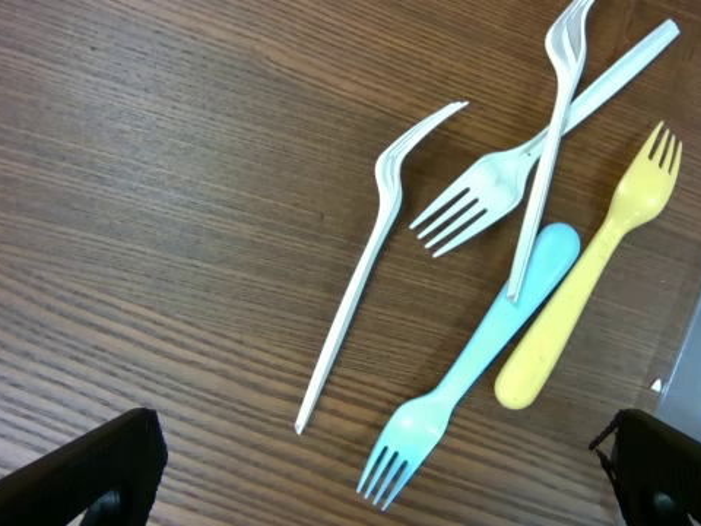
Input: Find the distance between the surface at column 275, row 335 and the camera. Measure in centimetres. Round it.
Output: 22
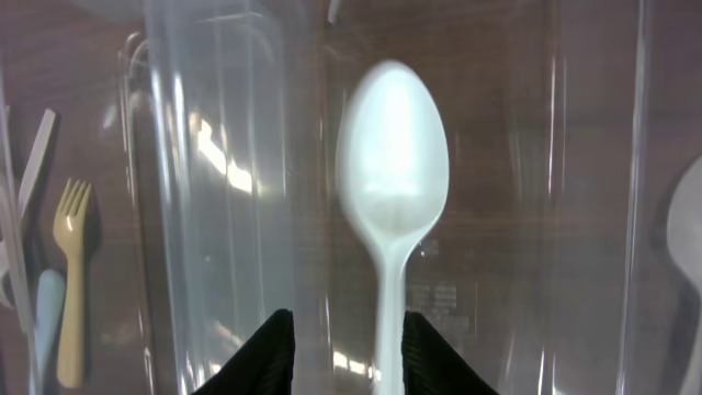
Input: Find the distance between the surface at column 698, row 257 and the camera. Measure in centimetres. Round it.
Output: 15
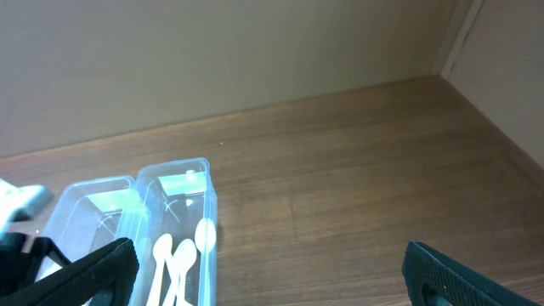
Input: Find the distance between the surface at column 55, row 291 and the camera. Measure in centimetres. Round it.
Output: 6
